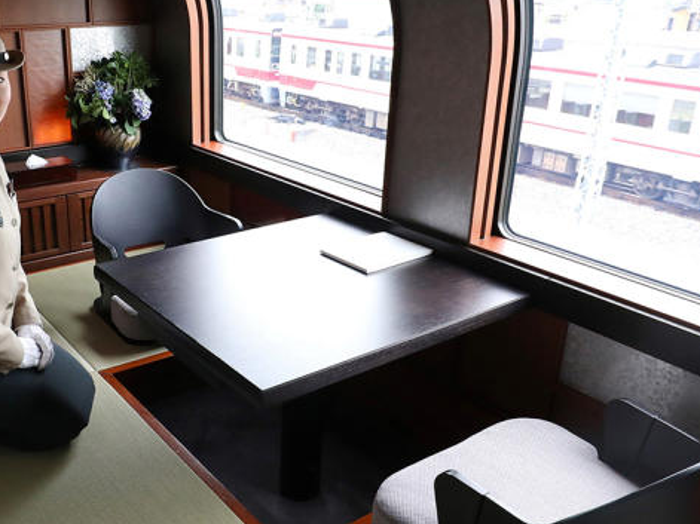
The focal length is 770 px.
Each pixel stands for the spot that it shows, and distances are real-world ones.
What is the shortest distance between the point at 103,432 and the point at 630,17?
2.21m

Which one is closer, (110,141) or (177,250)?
(177,250)

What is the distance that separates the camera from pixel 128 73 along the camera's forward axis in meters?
4.42

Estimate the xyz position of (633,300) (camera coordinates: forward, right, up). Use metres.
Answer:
(2.52, 0.89, -0.12)

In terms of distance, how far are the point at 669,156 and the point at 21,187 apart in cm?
306

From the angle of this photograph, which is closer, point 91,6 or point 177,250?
point 177,250

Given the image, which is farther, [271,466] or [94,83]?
[94,83]

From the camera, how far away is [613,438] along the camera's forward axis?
227 cm

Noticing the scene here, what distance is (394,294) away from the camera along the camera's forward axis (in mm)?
2607

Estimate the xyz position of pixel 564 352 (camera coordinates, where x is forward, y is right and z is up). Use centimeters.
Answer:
(274, 73, -32)

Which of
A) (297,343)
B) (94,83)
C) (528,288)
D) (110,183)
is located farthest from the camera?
(94,83)

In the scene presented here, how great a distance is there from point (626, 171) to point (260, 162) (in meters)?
2.06

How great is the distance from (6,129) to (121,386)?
2.11m

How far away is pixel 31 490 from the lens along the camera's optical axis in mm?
2289

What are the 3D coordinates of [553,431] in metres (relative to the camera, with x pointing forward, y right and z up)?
(2.39, 0.61, -0.52)

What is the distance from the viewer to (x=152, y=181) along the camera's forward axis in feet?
11.6

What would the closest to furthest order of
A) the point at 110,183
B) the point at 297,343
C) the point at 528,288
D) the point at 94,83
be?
the point at 297,343 → the point at 528,288 → the point at 110,183 → the point at 94,83

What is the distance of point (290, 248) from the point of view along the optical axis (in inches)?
118

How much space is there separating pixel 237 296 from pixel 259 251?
18.2 inches

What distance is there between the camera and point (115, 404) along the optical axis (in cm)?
278

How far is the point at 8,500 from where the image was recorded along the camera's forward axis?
2.24m

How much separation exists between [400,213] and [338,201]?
376 millimetres

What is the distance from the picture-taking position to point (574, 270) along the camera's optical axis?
274cm
